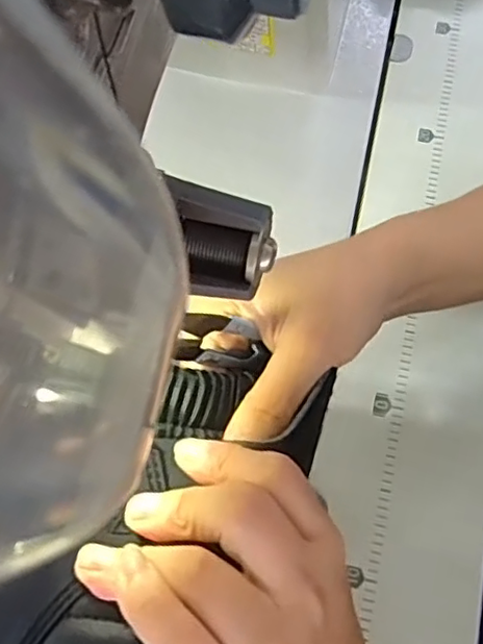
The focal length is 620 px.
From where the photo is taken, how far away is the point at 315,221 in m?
0.461

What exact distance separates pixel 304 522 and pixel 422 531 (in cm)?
20.4

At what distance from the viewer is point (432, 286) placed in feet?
0.944

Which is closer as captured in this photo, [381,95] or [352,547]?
[352,547]

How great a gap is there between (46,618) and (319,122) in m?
0.353

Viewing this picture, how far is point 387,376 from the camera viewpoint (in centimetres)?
40.2

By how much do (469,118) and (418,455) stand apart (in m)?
0.248

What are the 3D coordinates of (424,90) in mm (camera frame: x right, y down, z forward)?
(142, -179, 444)

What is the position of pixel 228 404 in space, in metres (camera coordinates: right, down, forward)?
(-0.002, 0.030, 0.247)

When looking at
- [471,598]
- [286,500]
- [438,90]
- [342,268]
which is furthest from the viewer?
[438,90]

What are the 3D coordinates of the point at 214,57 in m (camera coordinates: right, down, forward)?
(-0.017, -0.190, 0.433)

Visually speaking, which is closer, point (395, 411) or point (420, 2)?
point (395, 411)

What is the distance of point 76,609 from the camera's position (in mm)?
226

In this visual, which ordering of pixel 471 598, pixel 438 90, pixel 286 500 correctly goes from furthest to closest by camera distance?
pixel 438 90 > pixel 471 598 > pixel 286 500

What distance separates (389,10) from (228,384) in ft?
1.195

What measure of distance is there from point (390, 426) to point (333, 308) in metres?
0.182

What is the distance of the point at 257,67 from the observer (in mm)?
429

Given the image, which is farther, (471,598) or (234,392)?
(471,598)

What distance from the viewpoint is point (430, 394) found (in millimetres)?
396

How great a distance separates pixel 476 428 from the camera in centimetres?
38.7

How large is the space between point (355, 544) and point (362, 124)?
290 millimetres

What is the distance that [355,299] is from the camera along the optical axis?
0.247 m

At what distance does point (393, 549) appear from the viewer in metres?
0.388
